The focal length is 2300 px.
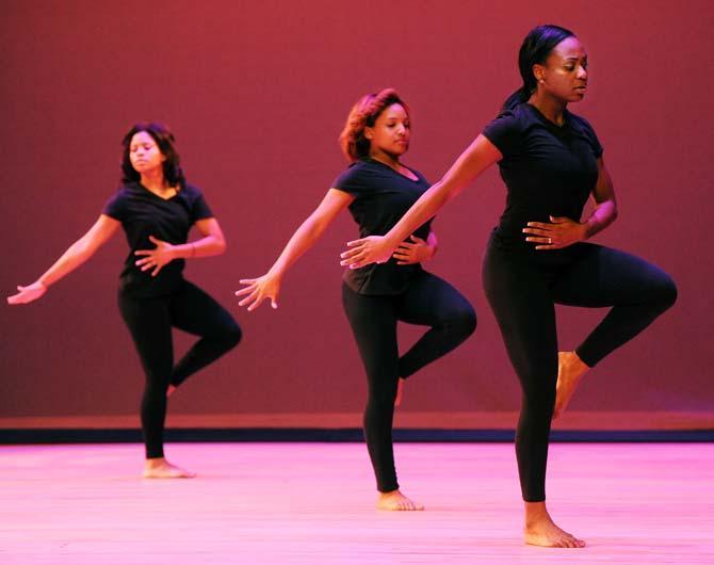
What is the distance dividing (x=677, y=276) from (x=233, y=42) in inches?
105

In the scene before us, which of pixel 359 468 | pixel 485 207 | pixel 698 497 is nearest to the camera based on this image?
pixel 698 497

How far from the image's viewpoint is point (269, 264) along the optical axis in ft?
40.2

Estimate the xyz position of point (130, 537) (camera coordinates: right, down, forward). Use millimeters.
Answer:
(-613, 691, 6225)

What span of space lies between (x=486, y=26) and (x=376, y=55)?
597mm

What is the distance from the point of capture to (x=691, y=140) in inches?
462

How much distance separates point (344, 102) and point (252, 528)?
5.74 metres

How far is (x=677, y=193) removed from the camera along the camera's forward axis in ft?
38.5

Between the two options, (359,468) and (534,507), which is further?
(359,468)

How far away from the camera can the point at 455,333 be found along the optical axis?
7278 mm

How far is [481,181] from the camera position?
1196 cm

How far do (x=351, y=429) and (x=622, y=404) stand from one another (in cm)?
142

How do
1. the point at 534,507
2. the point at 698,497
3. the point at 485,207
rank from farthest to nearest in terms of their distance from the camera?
the point at 485,207, the point at 698,497, the point at 534,507

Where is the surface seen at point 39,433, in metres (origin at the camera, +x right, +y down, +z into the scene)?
(-1.70, 0.81, 12.32)

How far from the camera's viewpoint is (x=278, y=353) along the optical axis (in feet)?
40.3

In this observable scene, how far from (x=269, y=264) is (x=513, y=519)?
5576mm

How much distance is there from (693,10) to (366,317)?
4950 mm

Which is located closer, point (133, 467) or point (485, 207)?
point (133, 467)

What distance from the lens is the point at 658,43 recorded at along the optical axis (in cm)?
1174

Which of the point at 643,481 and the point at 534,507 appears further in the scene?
the point at 643,481

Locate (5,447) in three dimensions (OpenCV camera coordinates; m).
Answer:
(-1.82, 0.85, 11.92)

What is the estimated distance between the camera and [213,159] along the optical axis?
1226cm

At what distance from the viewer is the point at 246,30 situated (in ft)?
40.1
